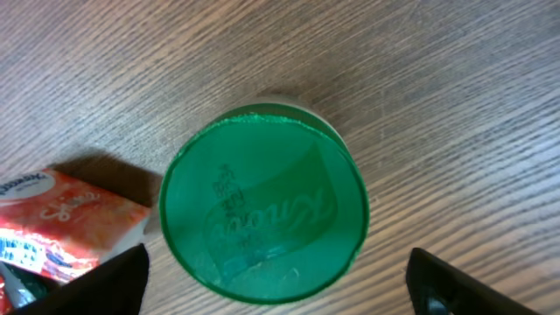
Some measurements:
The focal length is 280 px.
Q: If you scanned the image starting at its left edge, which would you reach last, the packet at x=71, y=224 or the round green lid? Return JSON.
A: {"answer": "the round green lid"}
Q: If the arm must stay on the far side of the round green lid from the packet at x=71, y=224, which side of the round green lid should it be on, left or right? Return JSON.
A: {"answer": "right"}
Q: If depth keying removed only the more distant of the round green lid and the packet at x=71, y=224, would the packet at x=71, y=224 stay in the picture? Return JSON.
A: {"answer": "no"}
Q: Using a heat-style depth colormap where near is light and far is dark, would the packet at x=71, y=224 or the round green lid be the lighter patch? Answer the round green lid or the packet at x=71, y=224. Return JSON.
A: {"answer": "the round green lid"}
